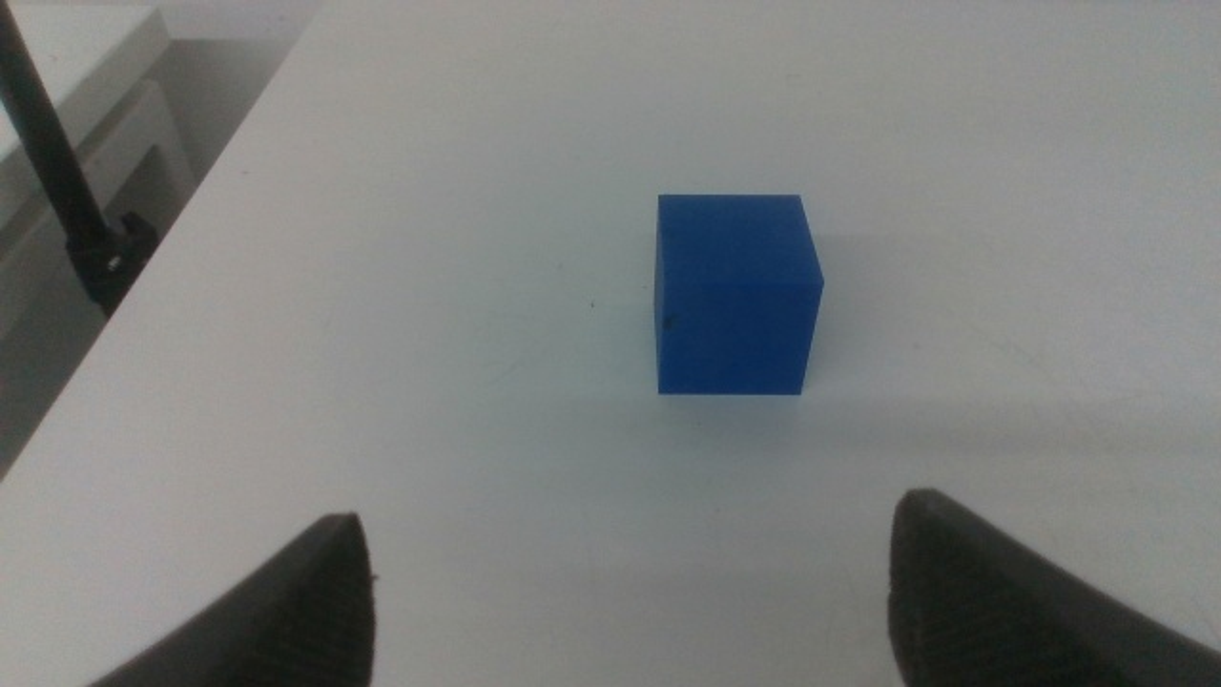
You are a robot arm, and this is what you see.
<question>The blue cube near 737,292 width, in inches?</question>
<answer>1.9 inches</answer>
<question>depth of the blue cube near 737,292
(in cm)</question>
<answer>25.7 centimeters</answer>
